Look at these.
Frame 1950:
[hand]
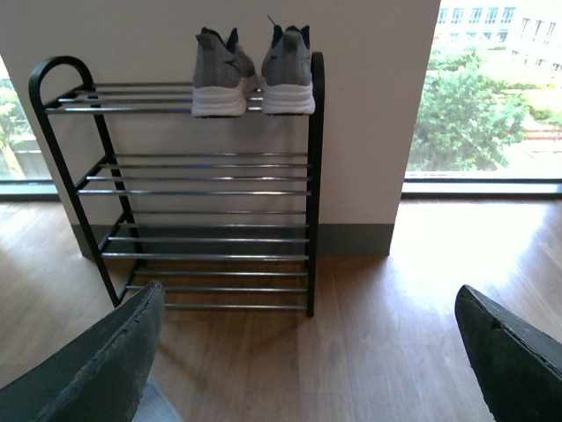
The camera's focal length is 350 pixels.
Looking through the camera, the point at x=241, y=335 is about 815 mm away.
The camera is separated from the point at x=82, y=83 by 677 mm.
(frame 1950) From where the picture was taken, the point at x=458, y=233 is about 1156 mm away.
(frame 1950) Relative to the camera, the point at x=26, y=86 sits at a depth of 683 mm.
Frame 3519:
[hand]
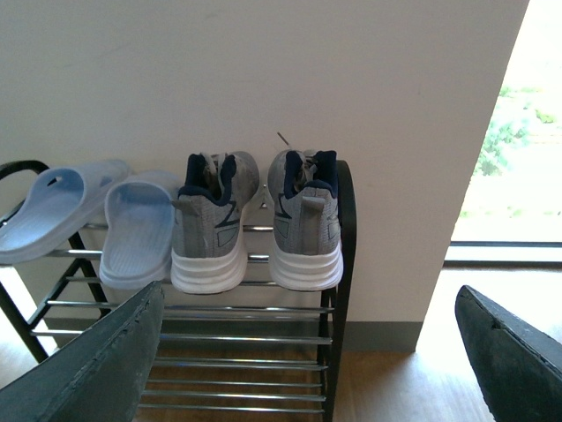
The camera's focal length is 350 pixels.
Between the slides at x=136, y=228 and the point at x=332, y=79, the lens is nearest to the slides at x=136, y=228.
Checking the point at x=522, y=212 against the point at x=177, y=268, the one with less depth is the point at x=177, y=268.
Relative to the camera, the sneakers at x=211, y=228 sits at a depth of 329 mm.
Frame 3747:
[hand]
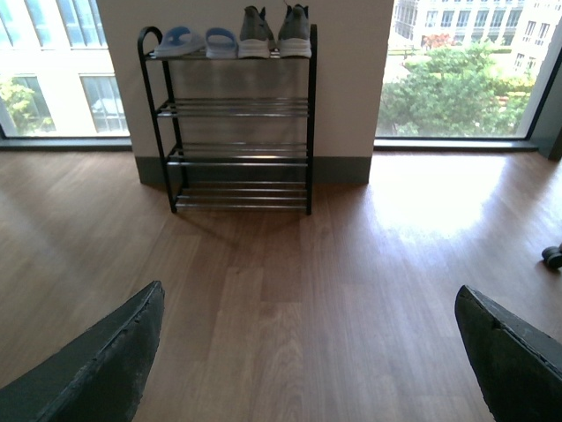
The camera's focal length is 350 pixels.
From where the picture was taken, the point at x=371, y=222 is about 1204 mm away.
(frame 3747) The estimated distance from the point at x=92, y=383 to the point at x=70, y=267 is 1108 mm.
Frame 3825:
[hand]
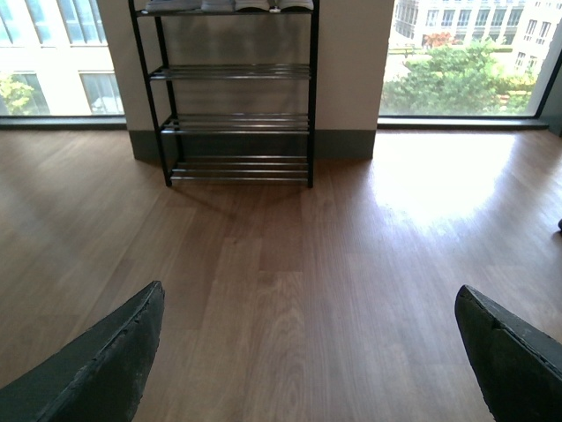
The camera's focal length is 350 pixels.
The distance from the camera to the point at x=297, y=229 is 989 mm.
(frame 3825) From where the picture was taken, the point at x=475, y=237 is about 952 mm away.
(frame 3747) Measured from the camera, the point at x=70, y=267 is 1006 mm away.
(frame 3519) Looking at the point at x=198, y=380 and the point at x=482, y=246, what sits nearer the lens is the point at x=198, y=380.
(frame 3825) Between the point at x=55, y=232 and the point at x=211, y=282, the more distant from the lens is the point at x=55, y=232.
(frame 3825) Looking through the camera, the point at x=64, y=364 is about 68 mm away.
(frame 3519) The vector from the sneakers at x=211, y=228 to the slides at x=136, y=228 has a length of 158 mm.
